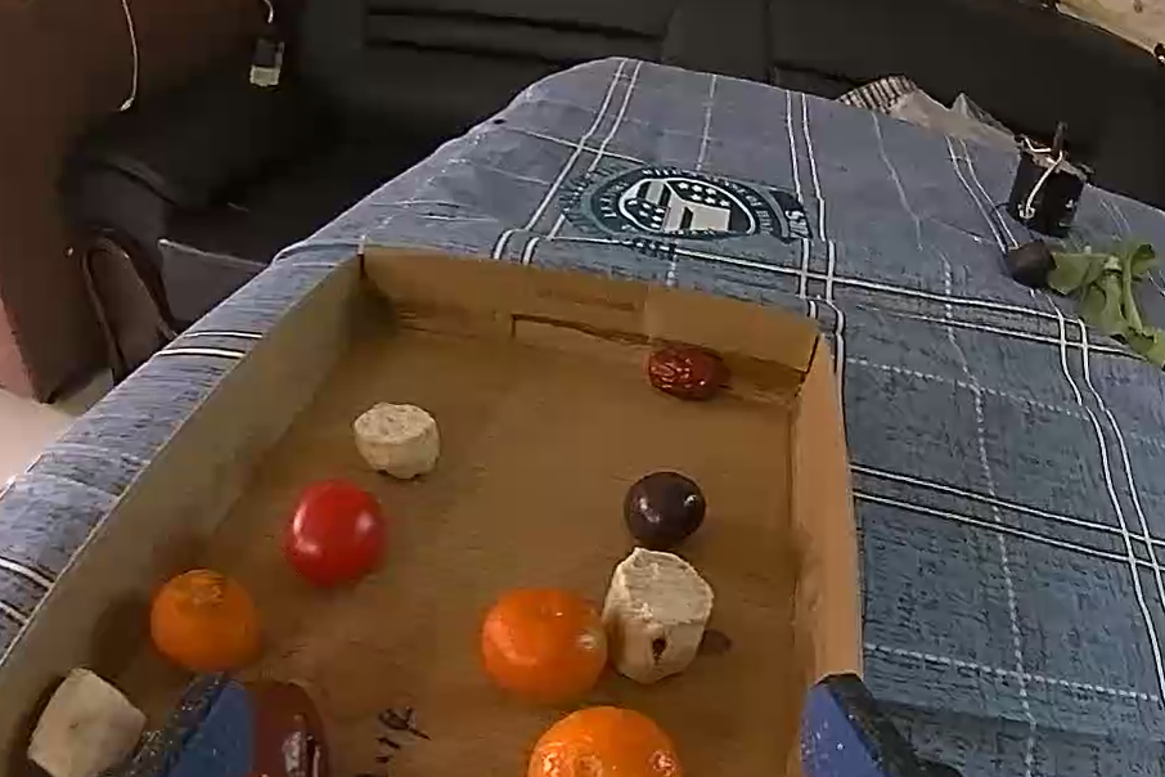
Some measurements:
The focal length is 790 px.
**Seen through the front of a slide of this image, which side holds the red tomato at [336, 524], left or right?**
left

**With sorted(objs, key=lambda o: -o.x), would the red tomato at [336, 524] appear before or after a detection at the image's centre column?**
after

